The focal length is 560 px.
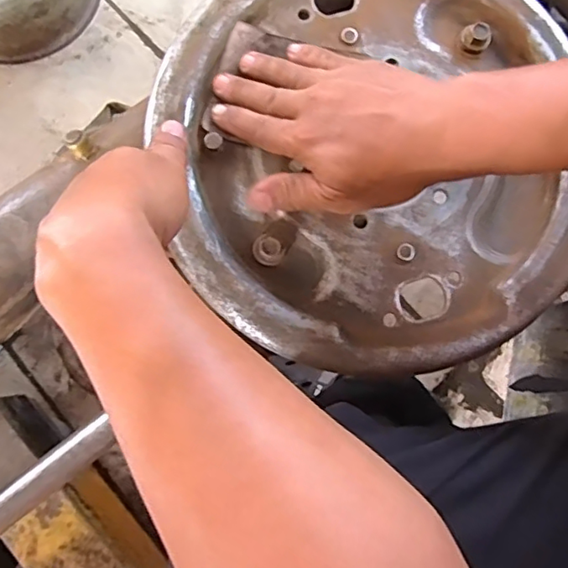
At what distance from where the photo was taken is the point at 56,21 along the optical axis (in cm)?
73.6

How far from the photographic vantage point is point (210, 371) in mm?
219

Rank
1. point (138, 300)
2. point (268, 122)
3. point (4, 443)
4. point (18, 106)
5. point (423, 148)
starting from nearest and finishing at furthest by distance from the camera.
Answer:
point (138, 300) < point (423, 148) < point (268, 122) < point (4, 443) < point (18, 106)

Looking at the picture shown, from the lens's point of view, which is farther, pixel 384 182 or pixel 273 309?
pixel 273 309

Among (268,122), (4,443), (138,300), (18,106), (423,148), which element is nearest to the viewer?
(138,300)

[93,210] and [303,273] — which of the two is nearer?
[93,210]

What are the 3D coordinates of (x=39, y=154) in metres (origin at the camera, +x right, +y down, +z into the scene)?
(-0.332, -0.177, 0.760)

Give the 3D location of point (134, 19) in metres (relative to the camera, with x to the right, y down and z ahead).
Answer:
(-0.215, -0.381, 0.780)

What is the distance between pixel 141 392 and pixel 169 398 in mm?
12

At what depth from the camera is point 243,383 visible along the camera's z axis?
0.726 ft

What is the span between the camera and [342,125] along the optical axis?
12.06 inches

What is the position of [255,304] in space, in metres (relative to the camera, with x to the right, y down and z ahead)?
(-0.017, 0.012, 0.354)

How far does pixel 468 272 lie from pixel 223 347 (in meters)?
0.203

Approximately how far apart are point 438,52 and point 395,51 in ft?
0.102

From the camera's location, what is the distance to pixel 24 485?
1.171 feet

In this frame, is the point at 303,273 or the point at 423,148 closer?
the point at 423,148

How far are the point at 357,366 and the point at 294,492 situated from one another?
16.2 centimetres

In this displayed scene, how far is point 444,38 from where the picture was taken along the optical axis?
0.385 metres

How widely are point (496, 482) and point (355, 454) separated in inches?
4.11

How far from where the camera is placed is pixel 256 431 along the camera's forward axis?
0.685 ft

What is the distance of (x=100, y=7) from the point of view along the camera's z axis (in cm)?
78.5

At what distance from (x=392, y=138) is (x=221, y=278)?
0.136 metres

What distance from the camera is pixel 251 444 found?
20.5 cm
